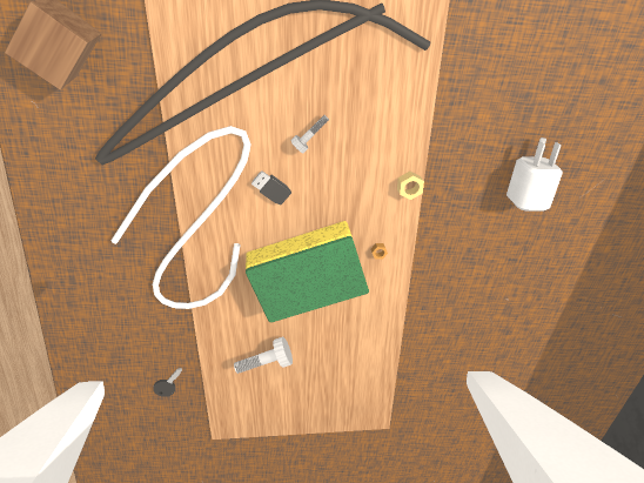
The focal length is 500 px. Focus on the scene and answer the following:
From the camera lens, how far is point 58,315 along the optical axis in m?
0.460

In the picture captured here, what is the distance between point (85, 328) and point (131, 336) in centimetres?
4.4

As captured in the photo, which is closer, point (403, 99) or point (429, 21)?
point (429, 21)

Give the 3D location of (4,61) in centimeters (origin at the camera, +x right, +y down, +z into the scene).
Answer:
(-22.7, -12.9, 34.1)

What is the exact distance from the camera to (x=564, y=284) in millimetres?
514

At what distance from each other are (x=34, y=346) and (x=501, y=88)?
1.632 meters

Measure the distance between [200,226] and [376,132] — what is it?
0.168 meters

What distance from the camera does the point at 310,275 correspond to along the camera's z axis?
1.404 ft

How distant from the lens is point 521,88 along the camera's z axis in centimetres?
40.2

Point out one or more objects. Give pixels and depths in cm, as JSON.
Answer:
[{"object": "bolt", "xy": [308, 135], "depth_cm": 38.6}, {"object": "block", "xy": [52, 41], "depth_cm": 30.6}, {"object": "plug", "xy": [272, 187], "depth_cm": 40.7}, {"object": "sponge", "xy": [306, 272], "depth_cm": 42.5}, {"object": "nut", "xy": [414, 190], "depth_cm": 42.8}]

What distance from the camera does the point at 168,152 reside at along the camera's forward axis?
0.388 m

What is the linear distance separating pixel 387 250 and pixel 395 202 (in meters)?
0.050

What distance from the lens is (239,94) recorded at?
1.222 feet

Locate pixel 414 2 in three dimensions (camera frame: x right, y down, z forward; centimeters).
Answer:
(6.4, -16.7, 35.6)

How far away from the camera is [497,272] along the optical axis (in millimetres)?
495

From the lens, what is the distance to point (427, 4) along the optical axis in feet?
1.173
